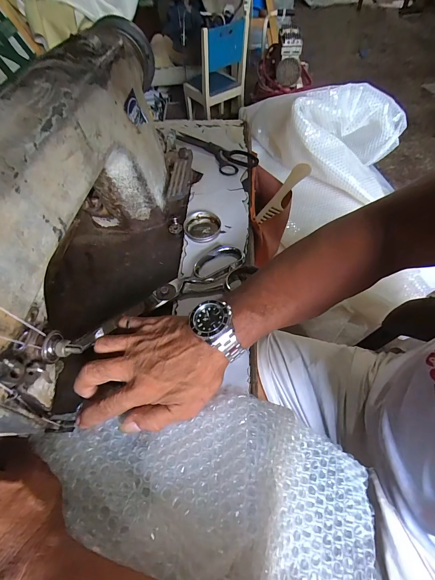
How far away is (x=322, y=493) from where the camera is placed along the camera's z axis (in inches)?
11.67

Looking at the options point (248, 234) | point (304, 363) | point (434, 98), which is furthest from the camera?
point (434, 98)

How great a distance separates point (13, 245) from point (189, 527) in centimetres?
24.4

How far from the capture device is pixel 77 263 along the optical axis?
0.42m

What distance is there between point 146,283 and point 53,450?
0.692ft

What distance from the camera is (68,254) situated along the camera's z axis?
43.5 cm

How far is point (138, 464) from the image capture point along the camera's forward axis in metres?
0.26

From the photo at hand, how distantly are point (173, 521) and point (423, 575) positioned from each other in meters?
0.33

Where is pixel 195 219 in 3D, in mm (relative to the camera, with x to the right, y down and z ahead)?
(-34, -109, 447)

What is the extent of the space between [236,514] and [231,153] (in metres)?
0.53

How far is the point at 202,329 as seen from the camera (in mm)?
272

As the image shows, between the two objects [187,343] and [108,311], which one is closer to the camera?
[187,343]

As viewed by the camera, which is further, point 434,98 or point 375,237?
point 434,98

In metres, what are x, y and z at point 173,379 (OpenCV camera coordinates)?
(-0.041, 0.082, 0.265)

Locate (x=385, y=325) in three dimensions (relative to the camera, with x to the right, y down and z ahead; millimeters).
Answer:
(300, 64, 515)

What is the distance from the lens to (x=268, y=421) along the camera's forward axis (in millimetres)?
284

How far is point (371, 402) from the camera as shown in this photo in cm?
42.0

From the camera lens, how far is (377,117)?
92.5cm

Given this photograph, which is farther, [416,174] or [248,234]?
[416,174]

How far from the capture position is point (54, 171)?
0.21m

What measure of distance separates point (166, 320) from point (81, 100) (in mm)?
211

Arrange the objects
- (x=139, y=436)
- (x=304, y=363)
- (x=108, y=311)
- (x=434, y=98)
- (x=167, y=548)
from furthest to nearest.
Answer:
(x=434, y=98), (x=304, y=363), (x=108, y=311), (x=139, y=436), (x=167, y=548)

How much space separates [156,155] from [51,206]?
24.8 centimetres
